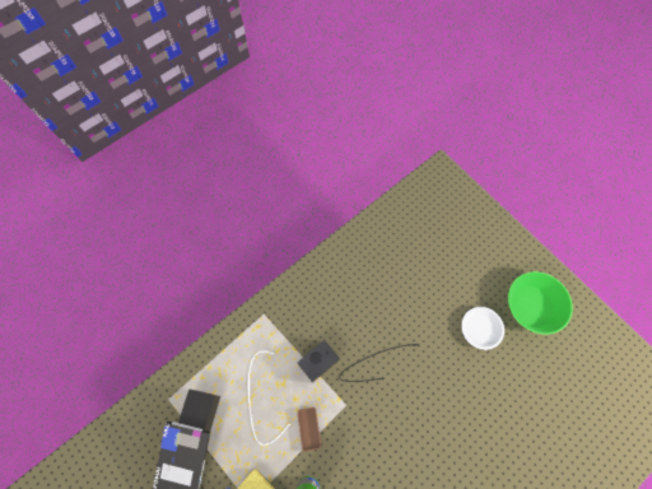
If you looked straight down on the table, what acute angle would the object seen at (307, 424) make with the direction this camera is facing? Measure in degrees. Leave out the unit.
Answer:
11
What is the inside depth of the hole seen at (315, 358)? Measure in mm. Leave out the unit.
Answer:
18
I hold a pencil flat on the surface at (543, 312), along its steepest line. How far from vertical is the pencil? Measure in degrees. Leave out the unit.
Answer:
90
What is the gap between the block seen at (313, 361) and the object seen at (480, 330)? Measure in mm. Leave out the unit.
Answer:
290
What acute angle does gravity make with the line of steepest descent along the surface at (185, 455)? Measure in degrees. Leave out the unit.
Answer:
67
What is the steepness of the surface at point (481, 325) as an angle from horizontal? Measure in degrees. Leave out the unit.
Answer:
0
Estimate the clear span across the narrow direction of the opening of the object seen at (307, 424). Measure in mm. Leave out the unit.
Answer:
37
